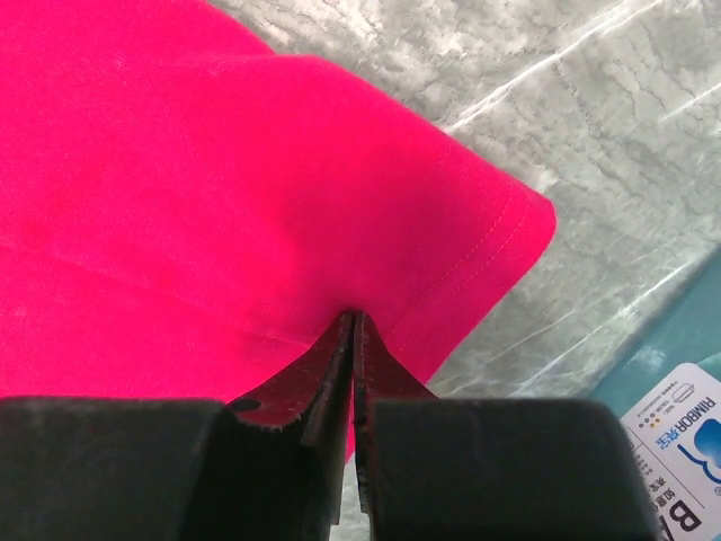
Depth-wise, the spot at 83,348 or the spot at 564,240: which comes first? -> spot at 83,348
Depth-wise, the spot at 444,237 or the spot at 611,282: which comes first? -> spot at 444,237
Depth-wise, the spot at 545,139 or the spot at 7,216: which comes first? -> spot at 7,216
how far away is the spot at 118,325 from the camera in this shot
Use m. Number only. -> 0.132
